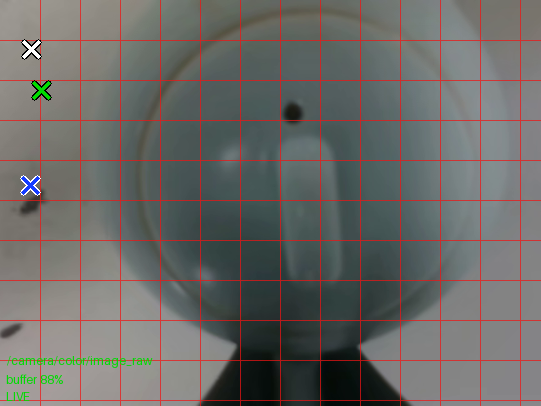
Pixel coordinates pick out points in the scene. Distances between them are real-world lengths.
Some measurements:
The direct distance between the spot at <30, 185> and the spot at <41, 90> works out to 3.9 centimeters.
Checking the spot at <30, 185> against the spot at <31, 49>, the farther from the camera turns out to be the spot at <30, 185>.
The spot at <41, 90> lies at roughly 16.9 centimeters from the camera.
